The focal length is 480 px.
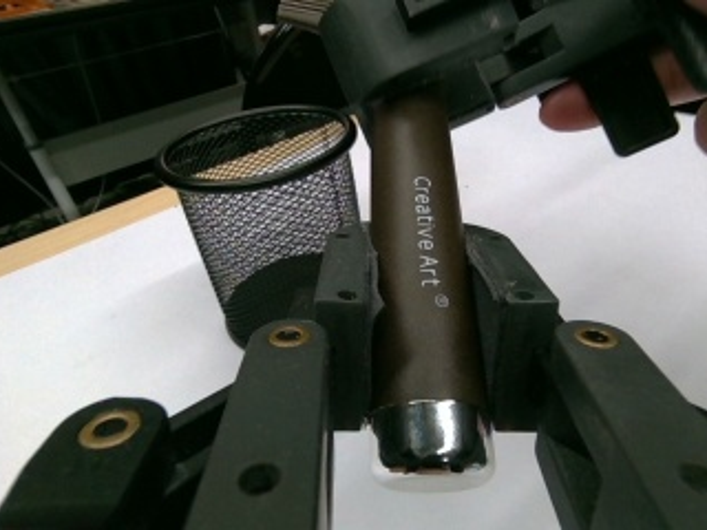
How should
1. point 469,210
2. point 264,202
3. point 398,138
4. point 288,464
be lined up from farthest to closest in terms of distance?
1. point 469,210
2. point 264,202
3. point 398,138
4. point 288,464

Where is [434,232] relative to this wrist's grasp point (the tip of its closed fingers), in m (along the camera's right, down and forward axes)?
(0.000, -0.009, -0.012)

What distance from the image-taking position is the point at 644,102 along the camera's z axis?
0.489 ft

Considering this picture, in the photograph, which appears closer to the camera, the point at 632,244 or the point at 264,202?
the point at 264,202

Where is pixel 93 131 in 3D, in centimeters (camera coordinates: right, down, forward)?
(-77.6, -40.1, 148.1)

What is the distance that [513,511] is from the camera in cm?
16.5

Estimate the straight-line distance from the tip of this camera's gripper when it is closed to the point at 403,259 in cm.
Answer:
1.7

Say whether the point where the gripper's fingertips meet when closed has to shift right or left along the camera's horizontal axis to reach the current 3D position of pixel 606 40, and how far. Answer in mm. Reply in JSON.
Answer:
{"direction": "right", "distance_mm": 58}

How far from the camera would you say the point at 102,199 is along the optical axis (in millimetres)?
1805

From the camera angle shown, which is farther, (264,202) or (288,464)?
(264,202)

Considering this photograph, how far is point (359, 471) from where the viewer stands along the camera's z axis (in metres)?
0.187

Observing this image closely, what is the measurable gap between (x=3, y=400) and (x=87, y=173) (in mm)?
1480

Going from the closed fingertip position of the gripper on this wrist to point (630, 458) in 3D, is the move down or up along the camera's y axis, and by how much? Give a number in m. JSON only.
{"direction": "down", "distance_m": 0.019}

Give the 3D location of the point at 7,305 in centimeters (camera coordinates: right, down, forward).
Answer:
(-21.8, 2.6, 31.5)

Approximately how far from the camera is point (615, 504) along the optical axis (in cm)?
5.3

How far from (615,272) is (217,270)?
210 mm

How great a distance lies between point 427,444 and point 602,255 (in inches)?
9.44

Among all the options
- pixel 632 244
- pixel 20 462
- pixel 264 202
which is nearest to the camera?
pixel 264 202

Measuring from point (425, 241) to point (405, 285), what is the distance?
11 mm

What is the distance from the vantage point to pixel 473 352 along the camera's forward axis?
8.6 cm

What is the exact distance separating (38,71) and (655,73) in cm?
180.8

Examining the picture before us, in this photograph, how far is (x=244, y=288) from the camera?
0.733ft

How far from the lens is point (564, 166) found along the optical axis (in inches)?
14.44

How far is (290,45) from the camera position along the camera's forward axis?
0.561m

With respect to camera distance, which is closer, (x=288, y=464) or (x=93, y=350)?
(x=288, y=464)

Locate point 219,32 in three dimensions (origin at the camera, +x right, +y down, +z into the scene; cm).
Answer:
(-51.6, -90.7, 189.2)

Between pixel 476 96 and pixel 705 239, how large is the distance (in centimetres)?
21.5
